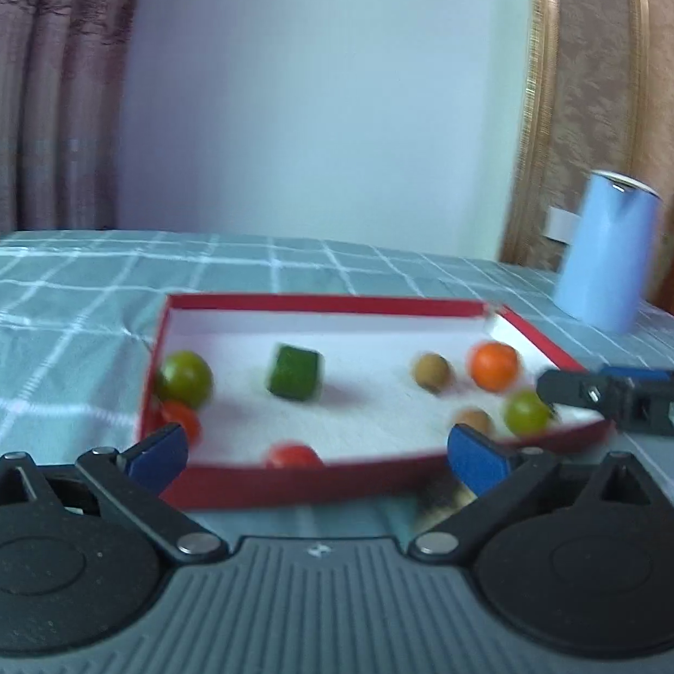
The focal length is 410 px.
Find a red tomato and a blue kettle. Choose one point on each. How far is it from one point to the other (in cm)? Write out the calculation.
Red tomato: pixel (292, 454), depth ≈ 18.1 cm
Blue kettle: pixel (606, 262), depth ≈ 47.6 cm
Difference across the image ≈ 45.6 cm
Depth difference = 47.6 - 18.1 = 29.5 cm
Straight-line distance = sqrt(difference across the image^2 + depth difference^2) = sqrt(45.6^2 + 29.5^2) = 54.3 cm
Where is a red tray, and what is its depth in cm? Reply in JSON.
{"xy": [377, 432], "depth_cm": 24.0}
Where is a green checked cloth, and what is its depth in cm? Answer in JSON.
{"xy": [23, 343], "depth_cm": 26.1}
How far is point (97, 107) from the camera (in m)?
0.98
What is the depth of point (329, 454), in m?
0.22
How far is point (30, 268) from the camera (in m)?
0.40
